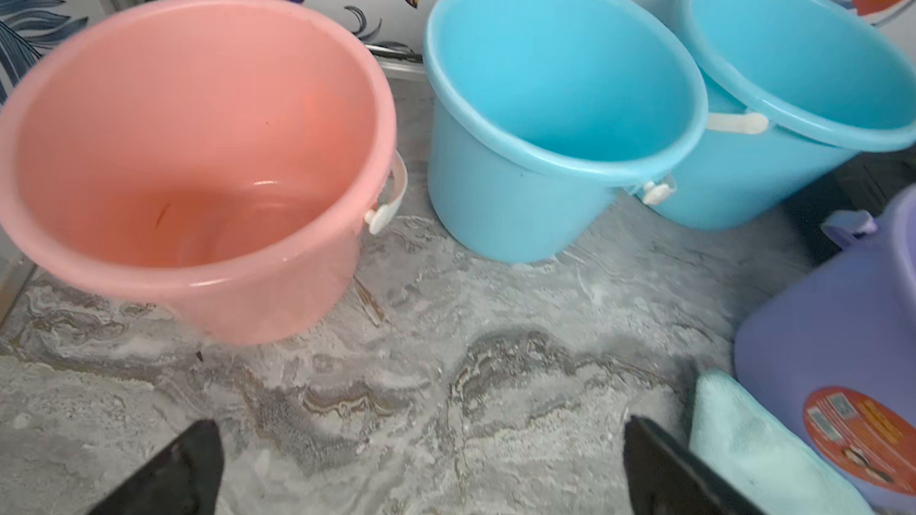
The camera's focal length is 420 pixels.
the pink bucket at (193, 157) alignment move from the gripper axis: Left: 19.4 centimeters / down: 3.2 centimeters.
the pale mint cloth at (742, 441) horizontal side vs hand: Right.
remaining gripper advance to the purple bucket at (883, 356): 12.4 centimeters.
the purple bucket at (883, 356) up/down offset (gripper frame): Down: 9.9 centimeters.
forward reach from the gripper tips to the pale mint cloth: 15.0 centimeters.
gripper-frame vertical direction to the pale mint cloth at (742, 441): Down.
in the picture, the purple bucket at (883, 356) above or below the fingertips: Above.
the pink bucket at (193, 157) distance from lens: 34.7 centimeters.
